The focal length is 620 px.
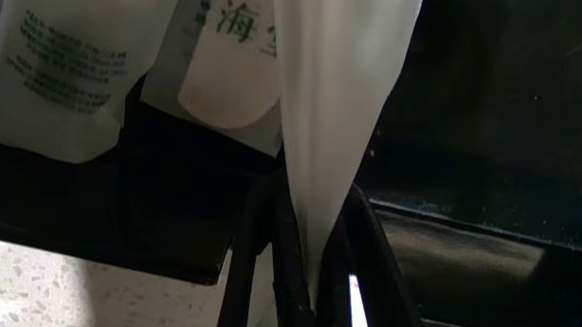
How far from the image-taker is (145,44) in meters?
0.141

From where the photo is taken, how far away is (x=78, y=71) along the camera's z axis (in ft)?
0.452

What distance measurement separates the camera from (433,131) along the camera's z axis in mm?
167

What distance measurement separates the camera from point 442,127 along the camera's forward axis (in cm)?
16.7

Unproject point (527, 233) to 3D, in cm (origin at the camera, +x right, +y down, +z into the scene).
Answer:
(6.9, 2.1, 18.5)

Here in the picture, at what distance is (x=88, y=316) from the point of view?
218 mm

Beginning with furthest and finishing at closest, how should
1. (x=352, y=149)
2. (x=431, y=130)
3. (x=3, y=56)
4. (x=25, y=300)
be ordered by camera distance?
(x=25, y=300), (x=431, y=130), (x=3, y=56), (x=352, y=149)

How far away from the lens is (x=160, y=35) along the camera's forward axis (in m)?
0.143

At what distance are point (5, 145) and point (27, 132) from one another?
1.2 centimetres

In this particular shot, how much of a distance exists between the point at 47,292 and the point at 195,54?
0.372ft

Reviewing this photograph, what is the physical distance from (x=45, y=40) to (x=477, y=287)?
12.1 centimetres

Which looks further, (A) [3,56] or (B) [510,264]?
(B) [510,264]

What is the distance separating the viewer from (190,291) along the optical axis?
0.211 metres

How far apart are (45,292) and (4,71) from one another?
10.0cm

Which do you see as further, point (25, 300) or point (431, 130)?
point (25, 300)

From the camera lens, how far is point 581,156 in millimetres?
170

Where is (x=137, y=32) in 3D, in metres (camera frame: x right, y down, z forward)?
(-0.034, -0.029, 0.138)
